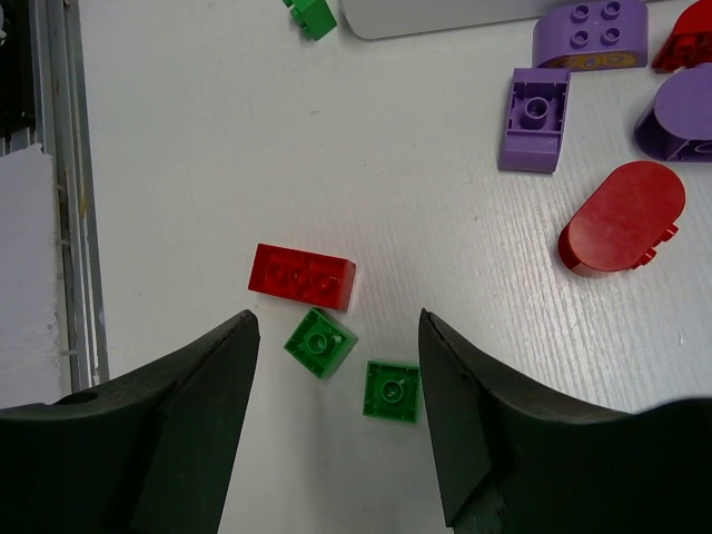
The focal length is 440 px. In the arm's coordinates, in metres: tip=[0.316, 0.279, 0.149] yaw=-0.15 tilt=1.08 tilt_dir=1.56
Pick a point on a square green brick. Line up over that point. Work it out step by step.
Square green brick: pixel (319, 342)
Spot straight below the gripper: (400, 335)
Gap right in the picture ≈ -0.050 m
Gap up in the picture ≈ -0.005 m
Picture right, in the arm's axes = (cos(yaw), sin(yaw)) = (cos(-0.15), sin(-0.15)) = (0.989, -0.149)
Picture up, in the arm's axes = (-sin(yaw), cos(yaw)) = (0.149, 0.989)
Move = gap right · picture right + gap up · picture up = -0.050 · (0.989, -0.149) + (-0.005) · (0.149, 0.989) = (-0.050, 0.003) m
New position = tip + move = (0.316, 0.279) + (-0.050, 0.003) = (0.266, 0.282) m
Distance to move = √((-0.050)² + 0.003²) = 0.050 m
Lined up before the move (within 0.02 m)? 0.050 ≥ 0.02, so no
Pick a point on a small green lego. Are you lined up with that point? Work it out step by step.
Small green lego: pixel (315, 22)
Spot straight below the gripper: (400, 335)
Gap right in the picture ≈ -0.054 m
Gap up in the picture ≈ 0.218 m
Picture right, in the arm's axes = (cos(yaw), sin(yaw)) = (cos(-0.15), sin(-0.15)) = (0.989, -0.149)
Picture up, in the arm's axes = (-sin(yaw), cos(yaw)) = (0.149, 0.989)
Move = gap right · picture right + gap up · picture up = -0.054 · (0.989, -0.149) + 0.218 · (0.149, 0.989) = (-0.021, 0.224) m
New position = tip + move = (0.316, 0.279) + (-0.021, 0.224) = (0.295, 0.503) m
Distance to move = √((-0.021)² + 0.224²) = 0.225 m
Lined up (within 0.02 m)? 0.225 ≥ 0.02, so no
